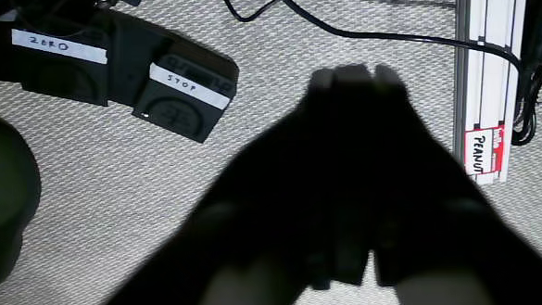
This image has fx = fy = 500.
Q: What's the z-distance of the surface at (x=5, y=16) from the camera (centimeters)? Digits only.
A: 55.1
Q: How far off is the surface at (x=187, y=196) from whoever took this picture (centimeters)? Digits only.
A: 77.5
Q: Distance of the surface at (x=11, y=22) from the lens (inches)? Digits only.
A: 22.3
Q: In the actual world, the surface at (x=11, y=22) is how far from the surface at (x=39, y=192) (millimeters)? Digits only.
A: 299
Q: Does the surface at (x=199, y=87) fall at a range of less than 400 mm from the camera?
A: no
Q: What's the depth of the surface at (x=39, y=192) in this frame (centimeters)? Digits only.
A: 78.7
